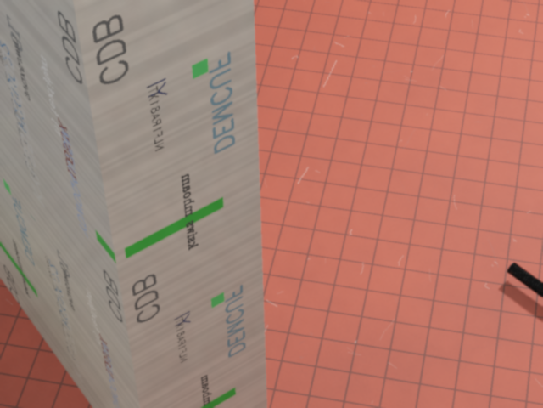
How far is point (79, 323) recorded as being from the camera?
50.8cm

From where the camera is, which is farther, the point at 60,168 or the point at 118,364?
the point at 118,364

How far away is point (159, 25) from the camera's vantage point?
14.43 inches

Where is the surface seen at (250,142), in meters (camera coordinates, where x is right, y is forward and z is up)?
(-0.007, 0.424, 0.019)

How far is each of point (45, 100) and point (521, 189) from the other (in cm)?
29.5

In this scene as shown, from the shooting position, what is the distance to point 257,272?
0.474 m

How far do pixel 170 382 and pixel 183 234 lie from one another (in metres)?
0.076

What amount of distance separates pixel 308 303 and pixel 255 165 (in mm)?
171

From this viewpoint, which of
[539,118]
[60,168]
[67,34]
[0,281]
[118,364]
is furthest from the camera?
[539,118]

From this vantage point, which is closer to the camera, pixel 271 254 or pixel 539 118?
pixel 271 254

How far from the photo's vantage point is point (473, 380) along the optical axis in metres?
0.566

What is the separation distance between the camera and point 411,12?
719 millimetres

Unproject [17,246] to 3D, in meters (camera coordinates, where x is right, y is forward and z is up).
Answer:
(-0.102, 0.540, -0.017)

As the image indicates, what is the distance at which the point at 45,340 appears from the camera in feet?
1.905

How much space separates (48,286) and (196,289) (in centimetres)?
9.0

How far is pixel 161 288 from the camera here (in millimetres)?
446

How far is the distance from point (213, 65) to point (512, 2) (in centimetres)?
36.9

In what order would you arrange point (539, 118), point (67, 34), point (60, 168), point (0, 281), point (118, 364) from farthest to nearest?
point (539, 118) → point (0, 281) → point (118, 364) → point (60, 168) → point (67, 34)

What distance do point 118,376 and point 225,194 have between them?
0.098 m

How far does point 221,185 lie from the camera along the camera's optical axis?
0.429 metres

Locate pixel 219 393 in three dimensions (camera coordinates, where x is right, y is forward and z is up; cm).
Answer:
(-2.0, 51.3, -7.2)

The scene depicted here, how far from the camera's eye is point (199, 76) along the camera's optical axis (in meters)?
0.389

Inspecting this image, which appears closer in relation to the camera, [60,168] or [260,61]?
[60,168]
